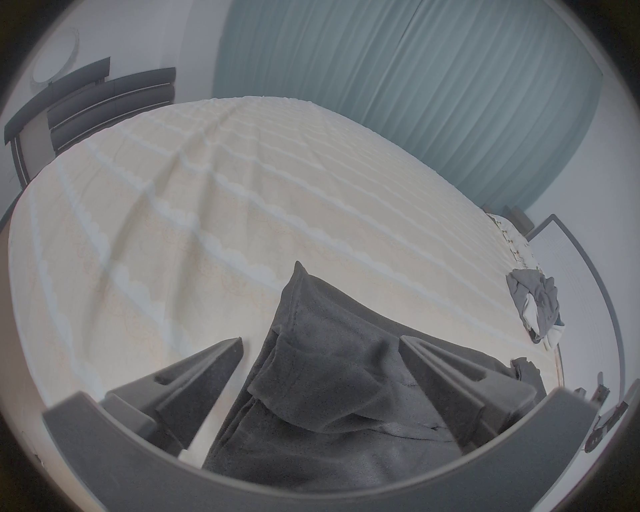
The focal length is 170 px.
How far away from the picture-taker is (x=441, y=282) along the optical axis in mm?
227

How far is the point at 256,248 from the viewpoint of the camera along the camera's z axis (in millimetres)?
154

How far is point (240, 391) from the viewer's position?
0.288ft

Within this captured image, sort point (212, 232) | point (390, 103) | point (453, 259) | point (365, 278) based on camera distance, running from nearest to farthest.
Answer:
1. point (212, 232)
2. point (365, 278)
3. point (453, 259)
4. point (390, 103)

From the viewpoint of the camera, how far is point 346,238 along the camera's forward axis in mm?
205

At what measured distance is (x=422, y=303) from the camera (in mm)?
188

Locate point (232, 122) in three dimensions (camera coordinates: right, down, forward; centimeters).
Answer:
(-20.0, -31.0, 31.4)

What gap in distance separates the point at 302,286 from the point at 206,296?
0.253 feet

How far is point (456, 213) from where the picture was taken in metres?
0.494

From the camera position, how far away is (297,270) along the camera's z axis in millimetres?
156

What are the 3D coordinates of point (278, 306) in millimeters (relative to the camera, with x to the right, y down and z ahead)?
(-32, 40, 131)

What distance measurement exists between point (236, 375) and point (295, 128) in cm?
52.5

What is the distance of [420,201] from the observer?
15.33 inches

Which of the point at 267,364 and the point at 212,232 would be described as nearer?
the point at 267,364

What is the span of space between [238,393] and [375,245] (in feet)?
0.682

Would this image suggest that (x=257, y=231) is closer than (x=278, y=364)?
No

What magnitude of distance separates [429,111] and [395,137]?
341 mm

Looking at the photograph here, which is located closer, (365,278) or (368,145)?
(365,278)

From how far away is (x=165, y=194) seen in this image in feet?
0.479

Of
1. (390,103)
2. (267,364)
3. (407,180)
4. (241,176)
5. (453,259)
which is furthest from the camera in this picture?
(390,103)

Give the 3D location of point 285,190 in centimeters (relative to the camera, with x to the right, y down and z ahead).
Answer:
(-4.5, -8.7, 21.8)

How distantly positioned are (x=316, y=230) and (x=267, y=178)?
10.5 centimetres

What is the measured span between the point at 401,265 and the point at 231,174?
0.254 metres
